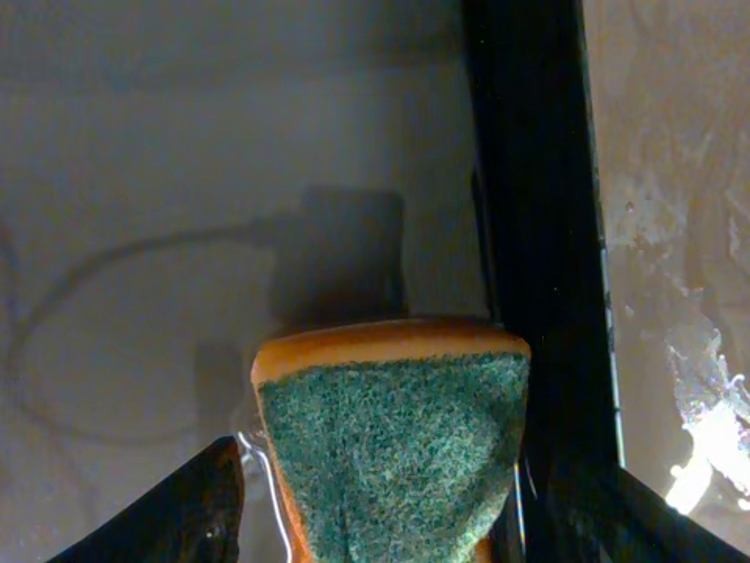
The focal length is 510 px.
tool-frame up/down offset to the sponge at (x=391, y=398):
14 mm up
